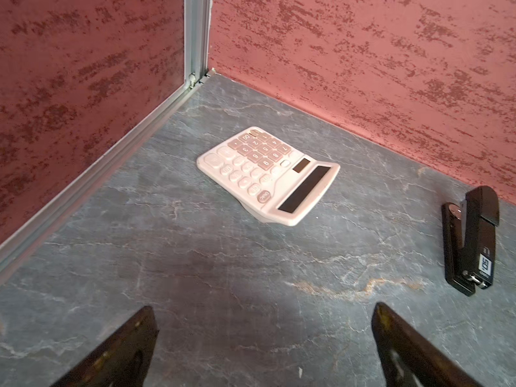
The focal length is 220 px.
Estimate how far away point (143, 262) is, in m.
0.19
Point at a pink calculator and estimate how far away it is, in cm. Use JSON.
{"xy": [267, 174], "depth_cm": 26.0}
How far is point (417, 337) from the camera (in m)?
0.07
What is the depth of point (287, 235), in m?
0.25
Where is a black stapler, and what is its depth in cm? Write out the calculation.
Location: (471, 241)
Edge pixels: (469, 191), (474, 293)
Size in the image = sqrt((474 - 469)**2 + (293 - 191)**2) = 102 px
True size ~ 13.9 cm
Depth = focal length * true size / size in the image = 220 * 13.9 / 102 = 30.0 cm
